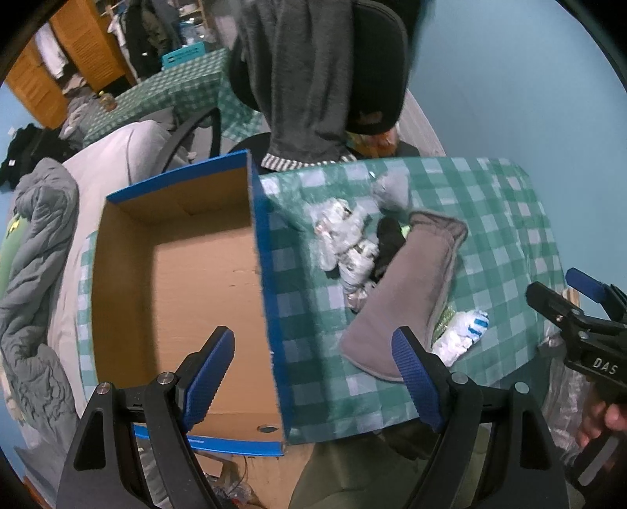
Please report the distance between the lens and pixel (x=251, y=125). [cm] No need to be exact. 126
Camera distance of the empty box @ (x=176, y=282)? [cm] No need to be exact. 31
What distance is pixel (x=261, y=286) from the camera at? [cm] No need to be exact. 20
In this picture, how far from the camera is pixel (x=383, y=186)? [cm] No need to be exact. 29
